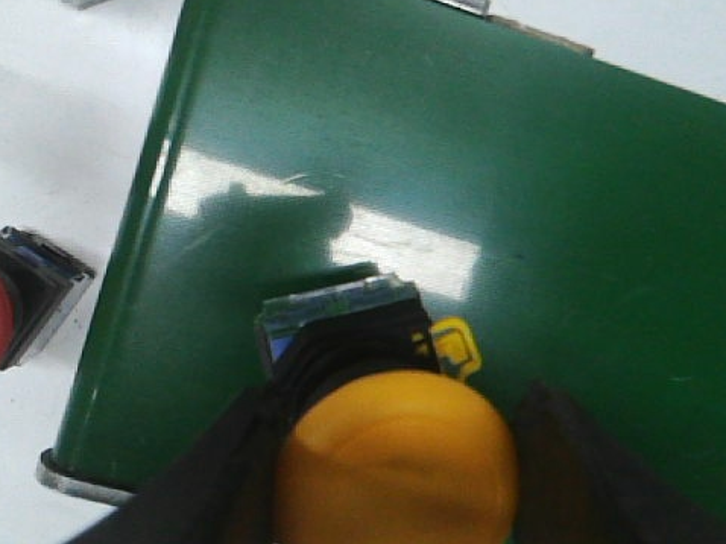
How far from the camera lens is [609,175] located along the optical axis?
21.0 centimetres

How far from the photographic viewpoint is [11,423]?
10.61 inches

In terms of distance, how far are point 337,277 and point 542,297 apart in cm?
5.9

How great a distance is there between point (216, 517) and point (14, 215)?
214mm

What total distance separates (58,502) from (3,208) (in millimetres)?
105

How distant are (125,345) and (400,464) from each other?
0.372 ft

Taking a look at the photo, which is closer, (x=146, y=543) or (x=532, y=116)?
(x=146, y=543)

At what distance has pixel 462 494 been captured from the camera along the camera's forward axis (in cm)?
11.4

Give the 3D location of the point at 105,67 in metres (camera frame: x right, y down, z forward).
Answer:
(-0.089, -0.071, 0.264)

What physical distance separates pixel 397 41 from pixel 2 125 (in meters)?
0.145

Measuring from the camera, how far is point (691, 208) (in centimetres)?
21.3

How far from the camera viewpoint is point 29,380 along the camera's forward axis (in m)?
0.269

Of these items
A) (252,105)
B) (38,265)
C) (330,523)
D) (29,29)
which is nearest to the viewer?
(330,523)

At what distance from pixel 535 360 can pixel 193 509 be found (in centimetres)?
14.6

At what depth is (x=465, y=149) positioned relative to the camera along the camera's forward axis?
20.6 cm

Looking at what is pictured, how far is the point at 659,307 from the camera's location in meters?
0.214

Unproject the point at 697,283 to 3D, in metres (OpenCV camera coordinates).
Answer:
(0.098, 0.003, 0.214)

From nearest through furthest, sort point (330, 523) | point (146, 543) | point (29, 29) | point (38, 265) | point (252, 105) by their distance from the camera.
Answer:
point (146, 543) < point (330, 523) < point (252, 105) < point (38, 265) < point (29, 29)

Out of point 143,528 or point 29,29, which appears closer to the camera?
point 143,528

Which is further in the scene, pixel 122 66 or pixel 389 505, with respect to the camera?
pixel 122 66

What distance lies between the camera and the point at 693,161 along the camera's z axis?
0.212 meters

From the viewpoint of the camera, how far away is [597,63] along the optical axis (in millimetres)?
208

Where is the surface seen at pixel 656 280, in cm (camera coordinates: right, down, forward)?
(8.5, 0.2, 21.3)
